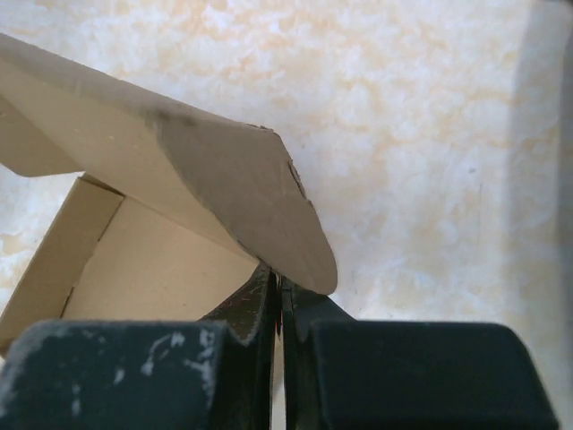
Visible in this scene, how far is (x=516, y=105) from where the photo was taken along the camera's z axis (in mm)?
372

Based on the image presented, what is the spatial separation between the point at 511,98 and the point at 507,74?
0.029 meters

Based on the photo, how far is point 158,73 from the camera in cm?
44.4

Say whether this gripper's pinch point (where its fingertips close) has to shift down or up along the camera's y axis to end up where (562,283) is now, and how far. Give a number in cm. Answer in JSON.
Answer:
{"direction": "down", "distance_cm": 4.3}

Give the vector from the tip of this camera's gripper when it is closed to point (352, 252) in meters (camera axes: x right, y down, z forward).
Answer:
(0.072, 0.016, 0.217)

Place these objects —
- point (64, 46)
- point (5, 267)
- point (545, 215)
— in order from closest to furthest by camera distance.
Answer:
point (545, 215) < point (5, 267) < point (64, 46)

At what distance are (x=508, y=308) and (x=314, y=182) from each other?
22.9 cm

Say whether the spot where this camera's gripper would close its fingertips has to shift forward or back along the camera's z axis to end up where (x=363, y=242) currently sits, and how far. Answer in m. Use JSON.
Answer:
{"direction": "forward", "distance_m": 0.218}

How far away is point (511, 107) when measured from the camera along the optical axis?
37.3cm

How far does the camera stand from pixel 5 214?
1.423 ft

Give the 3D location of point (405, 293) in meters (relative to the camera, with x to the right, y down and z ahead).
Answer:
(0.119, 0.076, 0.351)

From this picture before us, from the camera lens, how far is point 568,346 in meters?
0.322

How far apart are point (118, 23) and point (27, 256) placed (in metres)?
0.324

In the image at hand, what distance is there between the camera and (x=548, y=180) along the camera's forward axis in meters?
0.353

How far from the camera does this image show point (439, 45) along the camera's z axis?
398 millimetres

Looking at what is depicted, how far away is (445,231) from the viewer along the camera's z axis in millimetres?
357

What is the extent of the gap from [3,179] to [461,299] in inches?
22.06

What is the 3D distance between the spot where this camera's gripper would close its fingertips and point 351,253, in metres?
0.229

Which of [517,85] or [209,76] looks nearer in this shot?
[517,85]

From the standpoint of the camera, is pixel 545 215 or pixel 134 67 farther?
pixel 134 67

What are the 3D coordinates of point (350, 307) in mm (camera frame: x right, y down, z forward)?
(65, 91, 356)

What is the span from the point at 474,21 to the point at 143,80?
404 mm

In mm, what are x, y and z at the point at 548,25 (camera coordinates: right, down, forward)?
(290, -213, 385)

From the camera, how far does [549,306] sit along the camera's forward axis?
1.083ft

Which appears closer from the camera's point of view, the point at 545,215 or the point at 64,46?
the point at 545,215

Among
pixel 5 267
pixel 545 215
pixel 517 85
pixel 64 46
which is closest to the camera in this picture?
pixel 545 215

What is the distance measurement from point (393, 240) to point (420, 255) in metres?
0.030
